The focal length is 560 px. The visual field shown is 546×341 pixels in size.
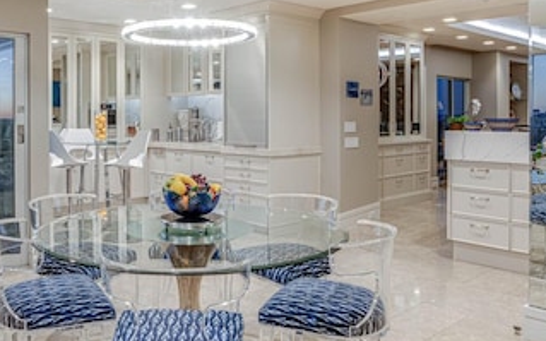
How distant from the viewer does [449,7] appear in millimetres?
6546

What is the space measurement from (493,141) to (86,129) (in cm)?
496

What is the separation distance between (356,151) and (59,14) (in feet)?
13.7

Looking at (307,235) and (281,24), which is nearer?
(307,235)

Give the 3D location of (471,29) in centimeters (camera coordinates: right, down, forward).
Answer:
(294, -214, 894)

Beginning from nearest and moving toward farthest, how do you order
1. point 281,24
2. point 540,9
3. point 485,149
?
point 540,9
point 485,149
point 281,24

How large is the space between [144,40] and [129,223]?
5.71 ft

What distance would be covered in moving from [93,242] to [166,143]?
17.4 ft

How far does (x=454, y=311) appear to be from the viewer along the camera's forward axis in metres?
4.08

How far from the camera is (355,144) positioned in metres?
7.30

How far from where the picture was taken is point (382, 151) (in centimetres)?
822

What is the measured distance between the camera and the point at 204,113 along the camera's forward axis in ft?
27.1

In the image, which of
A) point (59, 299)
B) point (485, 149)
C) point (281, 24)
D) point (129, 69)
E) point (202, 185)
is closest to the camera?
point (59, 299)

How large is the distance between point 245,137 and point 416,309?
3.44 metres

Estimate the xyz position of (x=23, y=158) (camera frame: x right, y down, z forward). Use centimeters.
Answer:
(-219, -10, 465)

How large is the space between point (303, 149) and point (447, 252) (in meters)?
2.05

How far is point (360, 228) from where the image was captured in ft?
21.9

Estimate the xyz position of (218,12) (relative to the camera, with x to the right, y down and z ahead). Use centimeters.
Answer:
(-70, -199, 697)

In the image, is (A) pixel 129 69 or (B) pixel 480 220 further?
(A) pixel 129 69

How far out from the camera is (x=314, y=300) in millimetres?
2565

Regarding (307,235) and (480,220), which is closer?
(307,235)

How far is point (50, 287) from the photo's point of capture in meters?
2.57

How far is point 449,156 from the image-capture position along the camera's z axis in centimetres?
530
